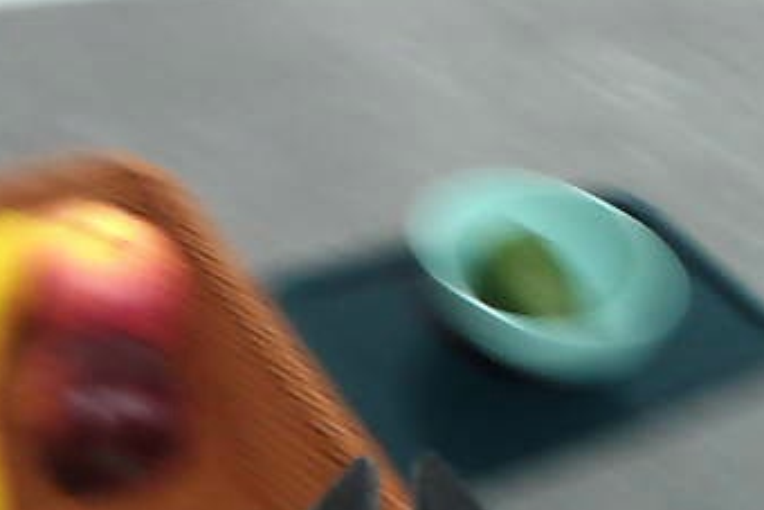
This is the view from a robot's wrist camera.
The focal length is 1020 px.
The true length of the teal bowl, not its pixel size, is 17.2 cm.
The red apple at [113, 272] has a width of 7.2 cm.
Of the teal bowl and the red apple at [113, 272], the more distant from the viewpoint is the teal bowl.
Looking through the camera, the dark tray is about 51.4 cm away.
